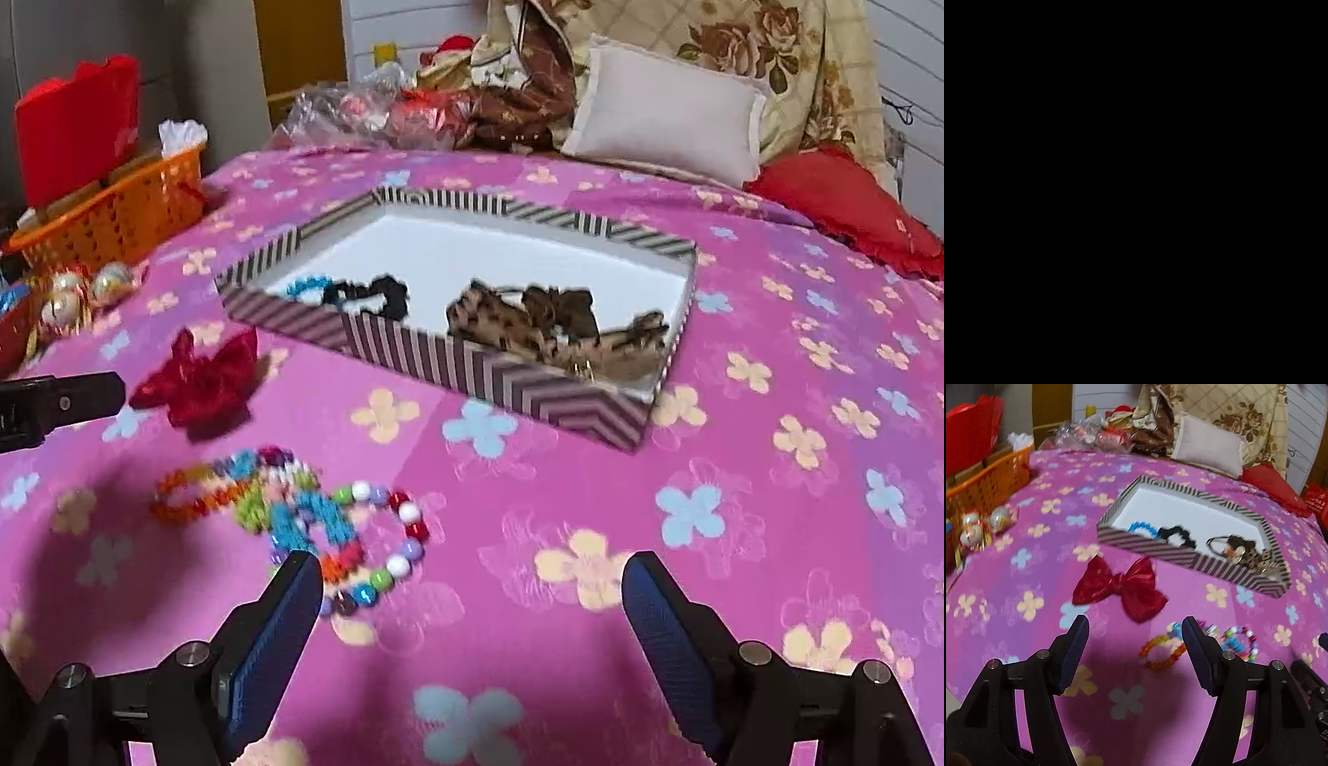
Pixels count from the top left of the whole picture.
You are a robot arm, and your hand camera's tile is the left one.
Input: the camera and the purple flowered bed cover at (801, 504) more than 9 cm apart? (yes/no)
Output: Yes.
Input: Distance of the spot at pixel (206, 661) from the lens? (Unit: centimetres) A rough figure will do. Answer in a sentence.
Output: From the viewpoint of this photo, the spot at pixel (206, 661) is 6 cm away.
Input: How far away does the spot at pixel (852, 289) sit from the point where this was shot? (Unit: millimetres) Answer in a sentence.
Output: The range from the camera to the spot at pixel (852, 289) is 398 mm.
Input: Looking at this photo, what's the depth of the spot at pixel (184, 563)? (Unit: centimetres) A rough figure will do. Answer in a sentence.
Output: Along the camera's viewing axis, the spot at pixel (184, 563) is 18 cm out.
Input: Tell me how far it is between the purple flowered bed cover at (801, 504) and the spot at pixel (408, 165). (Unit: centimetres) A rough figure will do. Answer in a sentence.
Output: The distance of the purple flowered bed cover at (801, 504) from the spot at pixel (408, 165) is about 71 cm.
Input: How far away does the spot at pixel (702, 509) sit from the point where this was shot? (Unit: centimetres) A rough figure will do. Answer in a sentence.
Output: The range from the camera to the spot at pixel (702, 509) is 20 cm.
